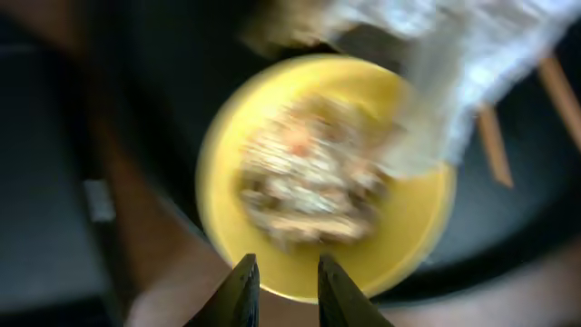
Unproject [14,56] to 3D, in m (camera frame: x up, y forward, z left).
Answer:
(0.057, 0.157, 0.148)

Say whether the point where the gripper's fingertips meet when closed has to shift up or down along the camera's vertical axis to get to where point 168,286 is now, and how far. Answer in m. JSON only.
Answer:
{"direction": "down", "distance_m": 0.047}

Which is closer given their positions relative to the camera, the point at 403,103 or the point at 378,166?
the point at 403,103

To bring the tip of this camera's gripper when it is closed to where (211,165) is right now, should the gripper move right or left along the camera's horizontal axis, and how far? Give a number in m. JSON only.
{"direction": "left", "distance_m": 0.038}

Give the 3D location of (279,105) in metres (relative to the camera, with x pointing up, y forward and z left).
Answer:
(0.032, 0.161, 0.006)

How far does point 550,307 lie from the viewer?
0.761 ft

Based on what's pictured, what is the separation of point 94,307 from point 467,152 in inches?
10.41

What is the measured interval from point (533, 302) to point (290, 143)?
234 millimetres

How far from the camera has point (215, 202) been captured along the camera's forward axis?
0.488 feet

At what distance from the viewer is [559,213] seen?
205 millimetres

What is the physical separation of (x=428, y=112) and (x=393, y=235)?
0.224ft

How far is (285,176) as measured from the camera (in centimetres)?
16.7

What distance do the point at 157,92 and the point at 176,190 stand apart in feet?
0.188

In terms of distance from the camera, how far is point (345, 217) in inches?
6.58

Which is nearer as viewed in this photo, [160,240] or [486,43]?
[486,43]

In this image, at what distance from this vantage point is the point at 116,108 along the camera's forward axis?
16.1 centimetres

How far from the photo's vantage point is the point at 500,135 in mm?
198

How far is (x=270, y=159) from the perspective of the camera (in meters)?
0.166

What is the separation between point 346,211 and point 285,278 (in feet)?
0.164

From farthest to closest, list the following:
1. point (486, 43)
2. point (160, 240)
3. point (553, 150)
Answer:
point (553, 150) → point (160, 240) → point (486, 43)

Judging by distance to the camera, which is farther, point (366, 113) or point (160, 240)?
point (160, 240)

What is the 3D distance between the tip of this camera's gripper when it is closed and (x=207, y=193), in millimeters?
64

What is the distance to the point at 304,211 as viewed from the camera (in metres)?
0.167

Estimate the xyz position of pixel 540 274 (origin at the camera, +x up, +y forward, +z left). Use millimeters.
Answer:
(-86, 225, -193)

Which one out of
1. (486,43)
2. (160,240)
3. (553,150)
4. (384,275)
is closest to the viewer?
(486,43)

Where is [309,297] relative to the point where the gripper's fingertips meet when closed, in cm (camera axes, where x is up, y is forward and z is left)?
(-3.5, 5.7, -1.0)
